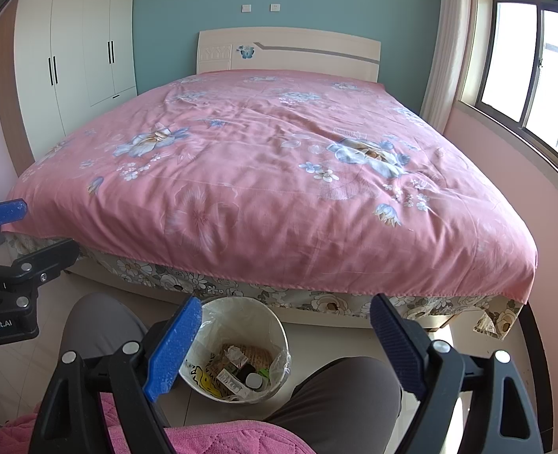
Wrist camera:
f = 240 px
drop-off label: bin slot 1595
Q1. How far into the scene is the floor seen at (319, 334), counting from the camera?
A1. Roughly 747 mm.

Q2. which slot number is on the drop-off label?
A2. Slot 1595

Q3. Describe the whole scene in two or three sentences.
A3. A bed with a pink floral cover and a pale headboard stands against a teal wall, with white cabinets on the left and a window on the right. In front of it, a white bin with a clear liner holds some trash on a tiled floor. Someone's legs in grey trousers and black and blue gripper parts are in the foreground.

Q4. Guess how far the point at (424, 218) is from the lens.
A4. 395 mm, roughly.

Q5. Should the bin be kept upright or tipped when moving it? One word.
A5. Upright

Q6. Judging by depth only, is the point at (359, 100) nearer to the viewer than the point at (135, 348)?
A6. no

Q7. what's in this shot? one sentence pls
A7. A bedroom seen past black and blue gripper parts, with a large bed under a pink floral cover and a lined trash bin on the floor in front of it.

Q8. Estimate the camera's range to the point at (331, 154).
A8. It's roughly 528 mm from the lens.

